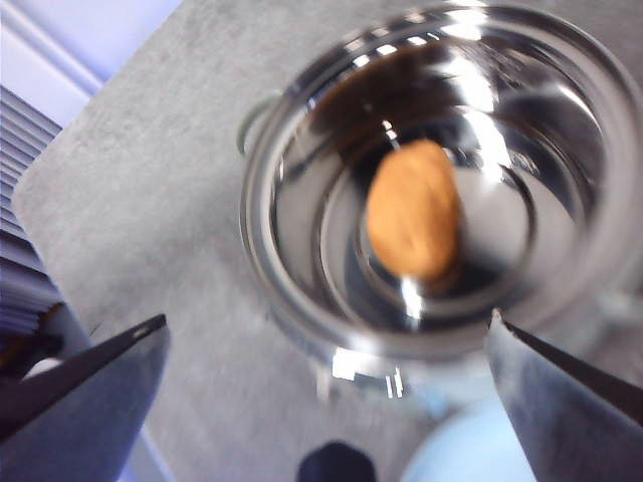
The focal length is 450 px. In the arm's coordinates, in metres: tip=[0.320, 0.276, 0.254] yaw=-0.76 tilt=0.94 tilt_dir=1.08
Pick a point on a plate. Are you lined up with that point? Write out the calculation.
Plate: at (472, 452)
Going straight down, the gripper lands at: (436, 428)
Offset right in the image ~ 0.023 m
Offset up in the image ~ -0.015 m
Image right, in the arm's axes = (cos(yaw), sin(yaw)) = (cos(-0.76), sin(-0.76)) = (0.725, -0.689)
Image up, in the arm's axes = (-sin(yaw), cos(yaw)) = (0.689, 0.725)
Move = offset right * image right + offset up * image up = 0.023 * (0.725, -0.689) + (-0.015) * (0.689, 0.725) = (0.006, -0.027) m
Target = tip + move = (0.320, 0.276) + (0.006, -0.027) = (0.326, 0.249) m
Distance to move = sqrt(0.006**2 + (-0.027)**2) = 0.028 m
Lined up (within 0.02 m)? 0.028 >= 0.02, so no
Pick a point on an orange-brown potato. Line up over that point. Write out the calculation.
Orange-brown potato: at (412, 211)
Going straight down, the gripper lands at: (436, 428)
Offset right in the image ~ 0.013 m, ignoring height (the point only appears left of the landing spot because of the viewpoint)
Offset up in the image ~ 0.113 m
Image right, in the arm's axes = (cos(yaw), sin(yaw)) = (cos(-0.76), sin(-0.76)) = (0.725, -0.689)
Image up, in the arm's axes = (-sin(yaw), cos(yaw)) = (0.689, 0.725)
Move = offset right * image right + offset up * image up = 0.013 * (0.725, -0.689) + 0.113 * (0.689, 0.725) = (0.087, 0.073) m
Target = tip + move = (0.320, 0.276) + (0.087, 0.073) = (0.407, 0.349) m
Distance to move = sqrt(0.087**2 + 0.073**2) = 0.114 m
Already lined up (within 0.02 m)? 0.114 >= 0.02, so no
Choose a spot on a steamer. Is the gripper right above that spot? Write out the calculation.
Steamer: at (271, 251)
Going straight down, the gripper lands at: (436, 428)
Offset right in the image ~ -0.078 m
Offset up in the image ~ 0.095 m
Image right, in the arm's axes = (cos(yaw), sin(yaw)) = (cos(-0.76), sin(-0.76)) = (0.725, -0.689)
Image up, in the arm's axes = (-sin(yaw), cos(yaw)) = (0.689, 0.725)
Move = offset right * image right + offset up * image up = -0.078 * (0.725, -0.689) + 0.095 * (0.689, 0.725) = (0.009, 0.123) m
Target = tip + move = (0.320, 0.276) + (0.009, 0.123) = (0.329, 0.399) m
Distance to move = sqrt(0.009**2 + 0.123**2) = 0.123 m
Lined up (within 0.02 m)? 0.123 >= 0.02, so no
